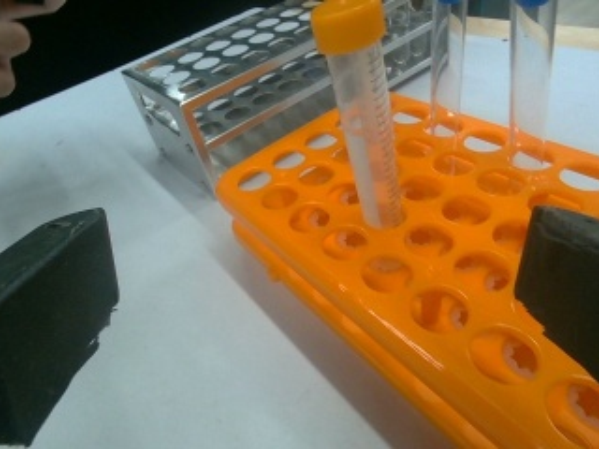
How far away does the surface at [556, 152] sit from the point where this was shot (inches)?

Approximately 7.0 inches.

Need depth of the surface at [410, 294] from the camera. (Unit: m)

Approximately 0.139 metres.

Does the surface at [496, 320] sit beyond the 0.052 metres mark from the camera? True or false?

True.

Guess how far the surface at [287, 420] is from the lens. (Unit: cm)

Depth: 16.3 centimetres.

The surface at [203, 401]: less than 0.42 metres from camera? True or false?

True.

